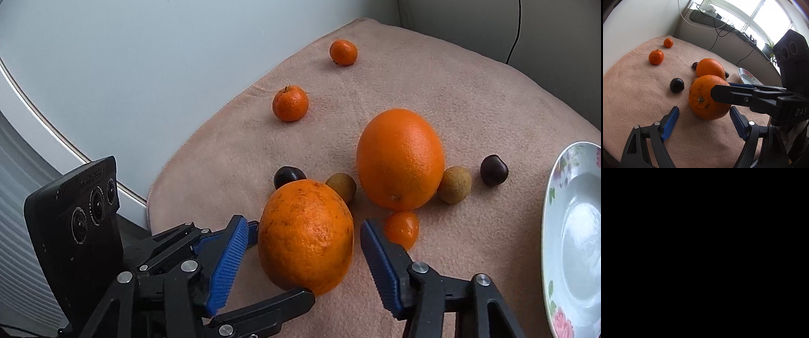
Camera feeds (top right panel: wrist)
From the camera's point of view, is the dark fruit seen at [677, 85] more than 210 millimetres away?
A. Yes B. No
B
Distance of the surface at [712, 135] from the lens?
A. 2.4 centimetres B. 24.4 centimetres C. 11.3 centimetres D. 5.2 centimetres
C
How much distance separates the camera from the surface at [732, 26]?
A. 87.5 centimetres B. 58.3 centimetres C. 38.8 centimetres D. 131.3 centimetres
C
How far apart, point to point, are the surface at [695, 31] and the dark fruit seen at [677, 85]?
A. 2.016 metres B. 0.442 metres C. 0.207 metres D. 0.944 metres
B
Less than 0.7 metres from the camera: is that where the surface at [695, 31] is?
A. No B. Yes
B
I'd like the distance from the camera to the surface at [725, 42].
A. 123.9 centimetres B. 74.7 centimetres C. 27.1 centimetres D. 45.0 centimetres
D
